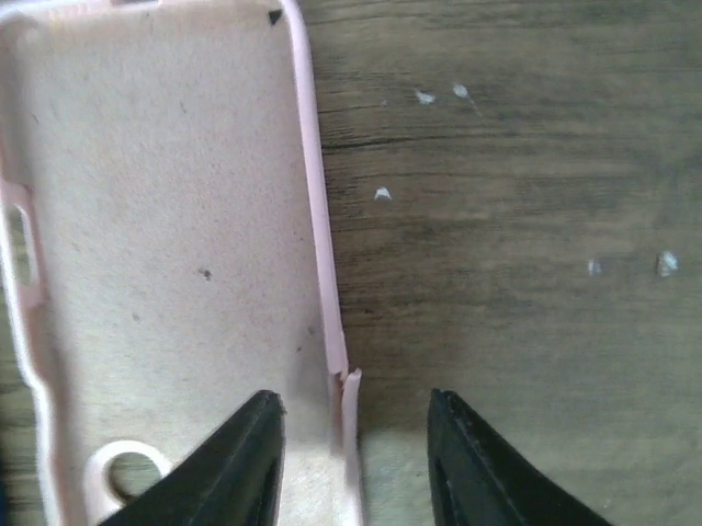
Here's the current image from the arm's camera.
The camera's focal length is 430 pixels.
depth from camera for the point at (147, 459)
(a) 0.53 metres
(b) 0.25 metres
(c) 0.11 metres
(c)
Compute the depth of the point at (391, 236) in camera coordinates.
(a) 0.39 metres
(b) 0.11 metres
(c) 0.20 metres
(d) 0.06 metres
(b)
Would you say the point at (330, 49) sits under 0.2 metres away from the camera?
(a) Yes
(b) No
(a)
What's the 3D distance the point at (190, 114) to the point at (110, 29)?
0.03 metres
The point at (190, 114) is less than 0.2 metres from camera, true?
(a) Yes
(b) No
(a)
